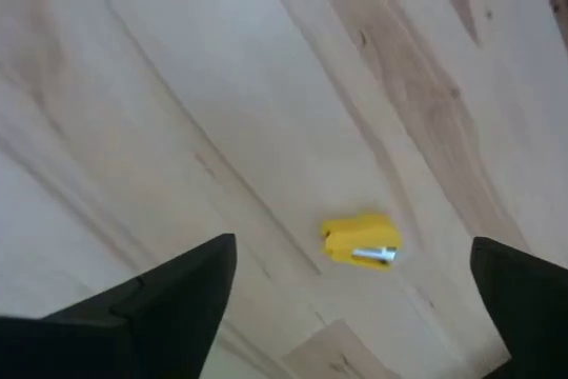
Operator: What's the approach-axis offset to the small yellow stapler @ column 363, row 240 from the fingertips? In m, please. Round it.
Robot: 0.05m
